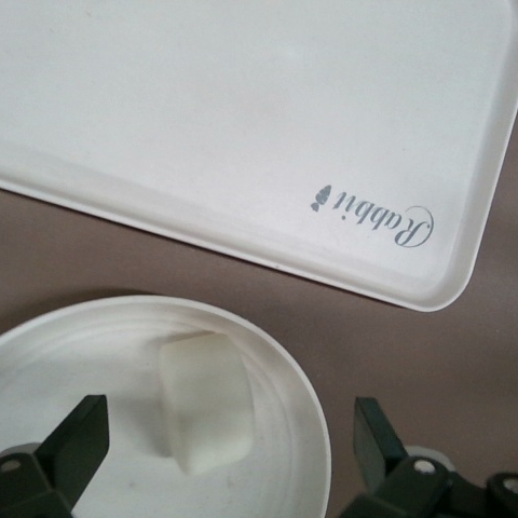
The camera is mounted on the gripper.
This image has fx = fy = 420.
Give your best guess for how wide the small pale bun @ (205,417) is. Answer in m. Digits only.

0.041

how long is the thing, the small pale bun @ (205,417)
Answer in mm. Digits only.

60

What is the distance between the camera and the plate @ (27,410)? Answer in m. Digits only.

0.187

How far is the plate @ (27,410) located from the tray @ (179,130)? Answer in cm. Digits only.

14.6

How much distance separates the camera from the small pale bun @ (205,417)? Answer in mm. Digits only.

180

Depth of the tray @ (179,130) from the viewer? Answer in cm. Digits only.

19.9

